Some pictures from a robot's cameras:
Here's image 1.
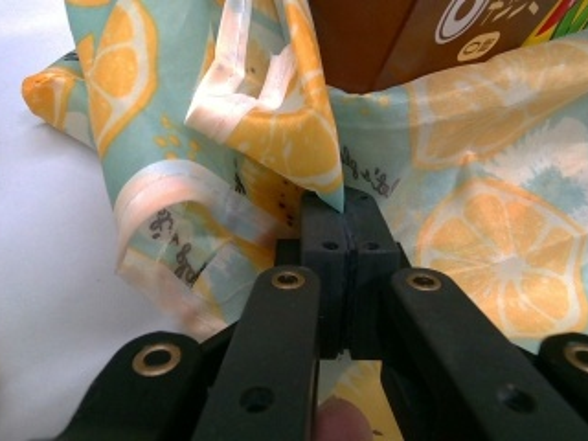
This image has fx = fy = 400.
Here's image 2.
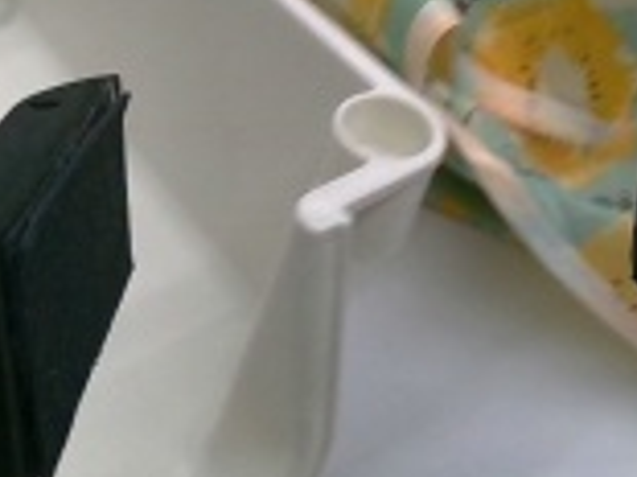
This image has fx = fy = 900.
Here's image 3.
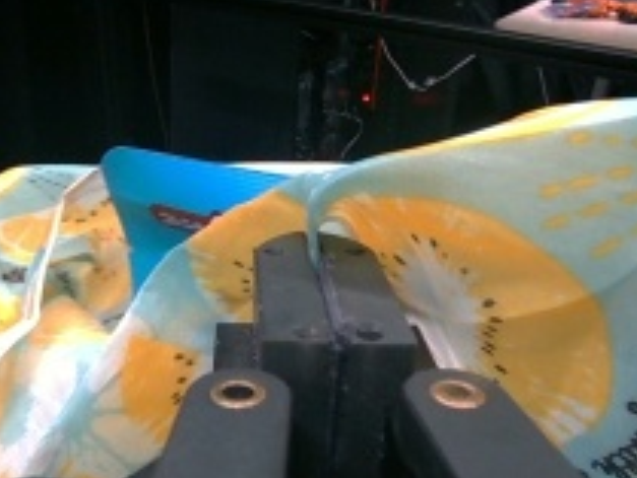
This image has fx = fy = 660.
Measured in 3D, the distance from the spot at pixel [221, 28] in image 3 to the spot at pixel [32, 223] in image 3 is 148.1 cm.
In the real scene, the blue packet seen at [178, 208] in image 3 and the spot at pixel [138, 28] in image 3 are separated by 151.5 cm, point to point.
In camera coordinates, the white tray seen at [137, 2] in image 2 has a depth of 21.3 cm.
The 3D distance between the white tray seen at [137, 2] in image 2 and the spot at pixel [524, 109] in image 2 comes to 9.6 cm.
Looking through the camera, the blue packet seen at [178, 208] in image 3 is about 19.0 cm away.
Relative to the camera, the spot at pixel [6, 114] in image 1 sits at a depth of 12.8 cm.
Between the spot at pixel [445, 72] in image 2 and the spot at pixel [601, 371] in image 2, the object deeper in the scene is the spot at pixel [601, 371] in image 2.
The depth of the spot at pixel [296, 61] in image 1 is 8.4 cm.
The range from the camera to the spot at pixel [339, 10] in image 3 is 116.3 cm.
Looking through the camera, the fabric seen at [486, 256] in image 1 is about 11.2 cm away.
